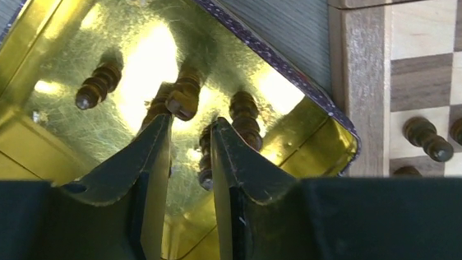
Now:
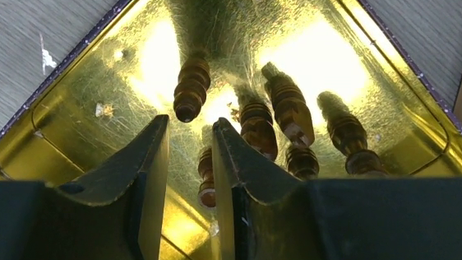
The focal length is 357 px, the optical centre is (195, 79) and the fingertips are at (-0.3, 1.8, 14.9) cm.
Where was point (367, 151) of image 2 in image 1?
[258, 126]
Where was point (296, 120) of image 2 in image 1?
[177, 98]
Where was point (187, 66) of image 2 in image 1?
[97, 68]
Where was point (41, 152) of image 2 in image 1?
out of view
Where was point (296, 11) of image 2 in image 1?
[175, 10]
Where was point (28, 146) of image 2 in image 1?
out of view
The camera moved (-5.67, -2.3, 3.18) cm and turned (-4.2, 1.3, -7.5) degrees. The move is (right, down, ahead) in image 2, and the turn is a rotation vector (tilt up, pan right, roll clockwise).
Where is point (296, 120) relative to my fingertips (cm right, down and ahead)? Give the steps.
In image 1: (177, 98)
Lens distortion: small
Corrected for the turn = (177, 98) rotated by (4.2, -1.3, 7.5) degrees = (168, 69)
Parallax in x = 168 - 296 = -128 px
Pixels from centre = 168 - 195 = -27 px
Depth = (focal length * move right - pixels from centre * move ahead) / parallax = (357 * (-5.67) - (-27) * 3.18) / (-128) = (-2024.19 - (-85.86)) / (-128) = -1938.33 / (-128) = 15.1 cm
Right of the camera = (x - centre x) * depth / focal length = (296 - 195) * 15.1 / 357 = 4.3 cm
Down from the camera = (y - centre y) * depth / focal length = (120 - 79) * 15.1 / 357 = 1.7 cm
Offset = (right, down, depth) - fingertips = (4.3, 1.7, 15.1) - (-0.3, 1.8, 14.9) = (4.6, -0.1, 0.2) cm
If I closed now, would that point be between the fingertips? maybe
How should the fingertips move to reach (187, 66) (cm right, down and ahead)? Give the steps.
In image 1: (97, 68)
Lens distortion: small
Corrected for the turn = (97, 68) rotated by (4.2, -1.3, 7.5) degrees = (92, 28)
Parallax in x = 92 - 187 = -95 px
Pixels from centre = 92 - 195 = -103 px
Depth = (focal length * move right - pixels from centre * move ahead) / parallax = (357 * (-5.67) - (-103) * 3.18) / (-95) = (-2024.19 - (-327.54)) / (-95) = -1696.65 / (-95) = 17.9 cm
Right of the camera = (x - centre x) * depth / focal length = (187 - 195) * 17.9 / 357 = -0.4 cm
Down from the camera = (y - centre y) * depth / focal length = (66 - 79) * 17.9 / 357 = -0.7 cm
Offset = (right, down, depth) - fingertips = (-0.4, -0.7, 17.9) - (-0.3, 1.8, 14.9) = (-0.1, -2.5, 3.0) cm
If I closed now, would that point be between the fingertips? no
